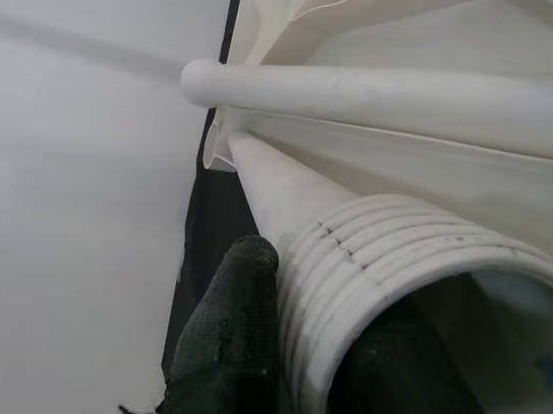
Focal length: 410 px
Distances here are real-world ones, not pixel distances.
* **point (x=311, y=283) to point (x=315, y=220) dist:** 18 mm
* **spatial distance point (x=310, y=243) to point (x=404, y=249):** 20 mm
* **depth reading for point (x=404, y=249):** 63 mm
* **point (x=315, y=220) distance from viewpoint:** 84 mm
* **farther object (point (x=310, y=243) | point (x=221, y=30)):** point (x=221, y=30)
* **point (x=121, y=64) z-depth:** 653 mm
* **Euclidean point (x=221, y=30)–point (x=121, y=64):** 184 mm
* **how much farther point (x=18, y=36) is than point (x=311, y=283):** 525 mm
